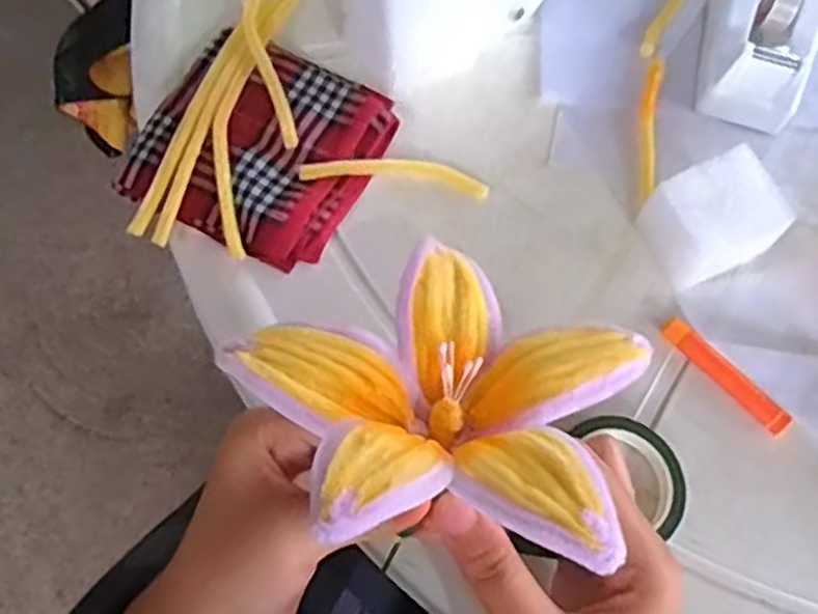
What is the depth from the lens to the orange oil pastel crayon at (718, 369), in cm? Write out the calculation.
Edges: (665, 322), (786, 430)
Physical size across the view ≈ 7.6 cm
Size in pixels = √((786 - 665)² + (430 - 322)²) = 162 px
Focal length ≈ 790 px
Depth = focal length · physical size / size in pixels = 790 · 7.6 / 162 = 37.1 cm
